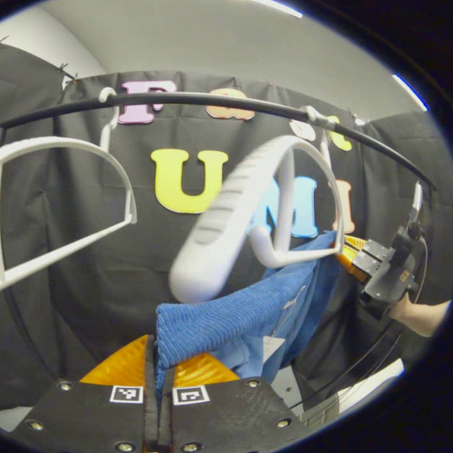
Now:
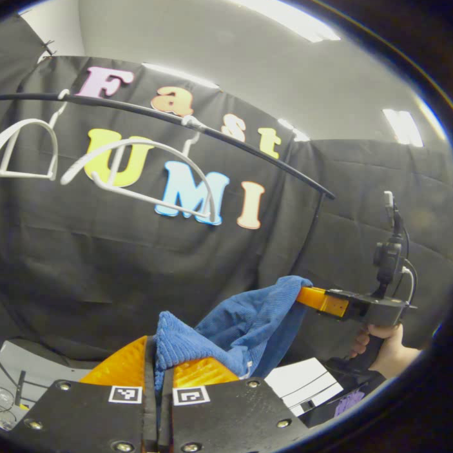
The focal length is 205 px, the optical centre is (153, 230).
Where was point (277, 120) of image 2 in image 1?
[334, 106]
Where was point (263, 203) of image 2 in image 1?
[353, 202]
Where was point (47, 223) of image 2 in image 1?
[128, 263]
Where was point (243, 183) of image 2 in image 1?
[330, 183]
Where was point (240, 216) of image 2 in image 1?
[334, 222]
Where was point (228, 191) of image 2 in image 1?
[318, 196]
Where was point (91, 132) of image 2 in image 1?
[154, 154]
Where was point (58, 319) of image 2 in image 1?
hidden
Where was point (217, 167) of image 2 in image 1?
[299, 171]
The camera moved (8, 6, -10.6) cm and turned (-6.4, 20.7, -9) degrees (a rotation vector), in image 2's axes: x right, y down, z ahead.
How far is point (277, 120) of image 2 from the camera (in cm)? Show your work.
In image 1: (334, 106)
Lens distortion: too large to triangulate
Estimated depth: about 91.3 cm
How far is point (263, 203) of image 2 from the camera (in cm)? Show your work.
In image 1: (353, 202)
Lens distortion: too large to triangulate
Estimated depth: about 101.5 cm
